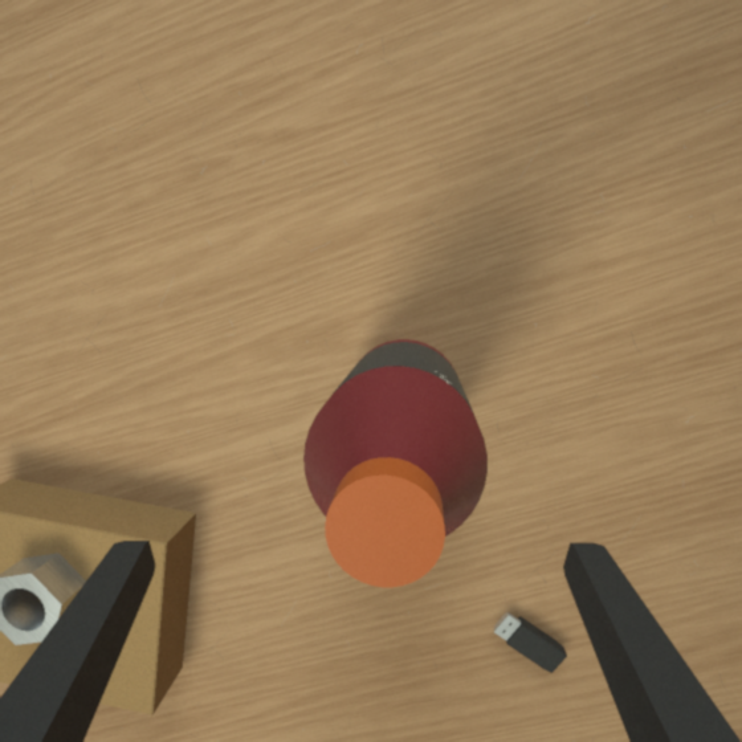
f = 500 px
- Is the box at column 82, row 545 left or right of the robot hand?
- Left.
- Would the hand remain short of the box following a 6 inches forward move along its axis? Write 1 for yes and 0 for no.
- 0
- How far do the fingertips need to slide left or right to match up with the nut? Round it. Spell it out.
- Left by seven inches.
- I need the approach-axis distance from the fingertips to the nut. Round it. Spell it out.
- Four inches.
